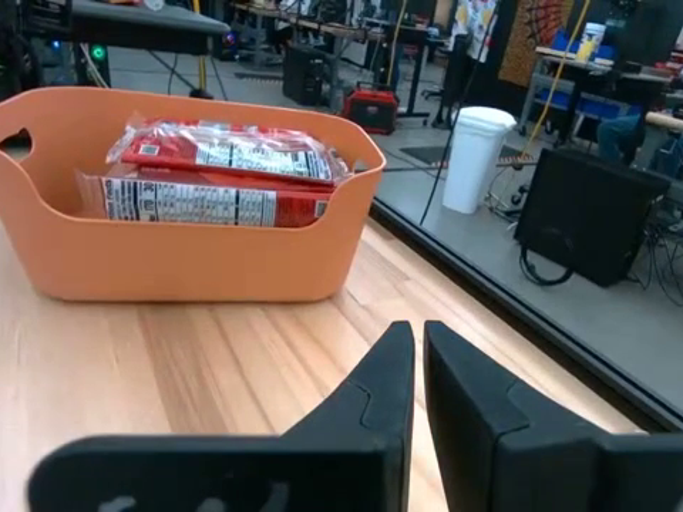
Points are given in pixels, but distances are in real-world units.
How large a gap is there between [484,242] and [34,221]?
2.447 m

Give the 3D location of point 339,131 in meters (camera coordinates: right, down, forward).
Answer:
(-0.001, -0.122, 0.452)

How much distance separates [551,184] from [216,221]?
2291 mm

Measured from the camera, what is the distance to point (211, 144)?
0.403m

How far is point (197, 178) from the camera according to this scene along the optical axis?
14.49 inches

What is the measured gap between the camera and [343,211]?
1.096ft

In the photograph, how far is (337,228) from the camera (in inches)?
13.44

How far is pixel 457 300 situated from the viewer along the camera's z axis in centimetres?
41.5

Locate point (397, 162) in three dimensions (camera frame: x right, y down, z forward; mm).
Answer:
(442, -724, 3561)

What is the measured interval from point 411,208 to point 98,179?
8.522 ft

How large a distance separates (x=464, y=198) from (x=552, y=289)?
0.882 m

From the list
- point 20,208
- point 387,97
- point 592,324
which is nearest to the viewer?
point 20,208

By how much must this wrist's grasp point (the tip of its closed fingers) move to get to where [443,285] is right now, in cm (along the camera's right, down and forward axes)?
(7.9, 0.9, 32.8)

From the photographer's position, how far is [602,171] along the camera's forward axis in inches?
81.84

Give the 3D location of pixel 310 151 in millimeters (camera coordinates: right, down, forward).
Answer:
(-27, -95, 422)

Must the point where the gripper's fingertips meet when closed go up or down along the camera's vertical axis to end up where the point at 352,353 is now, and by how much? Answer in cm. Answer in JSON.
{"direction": "down", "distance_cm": 5.3}

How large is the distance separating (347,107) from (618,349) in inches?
115.10

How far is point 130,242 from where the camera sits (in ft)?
1.056

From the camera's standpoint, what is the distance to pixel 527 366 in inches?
13.65

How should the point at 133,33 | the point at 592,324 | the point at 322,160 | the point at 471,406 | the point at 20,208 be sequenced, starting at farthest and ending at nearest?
the point at 592,324, the point at 133,33, the point at 322,160, the point at 20,208, the point at 471,406

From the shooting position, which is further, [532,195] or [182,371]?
[532,195]

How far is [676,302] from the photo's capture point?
2.205 meters

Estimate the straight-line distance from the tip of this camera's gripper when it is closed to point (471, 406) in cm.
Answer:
4.2

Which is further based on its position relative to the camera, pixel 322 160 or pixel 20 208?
pixel 322 160

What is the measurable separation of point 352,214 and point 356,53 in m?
4.605

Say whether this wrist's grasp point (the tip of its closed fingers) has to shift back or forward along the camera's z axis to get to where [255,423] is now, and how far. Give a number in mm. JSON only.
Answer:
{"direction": "forward", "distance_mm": 177}

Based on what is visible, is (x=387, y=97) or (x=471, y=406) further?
(x=387, y=97)
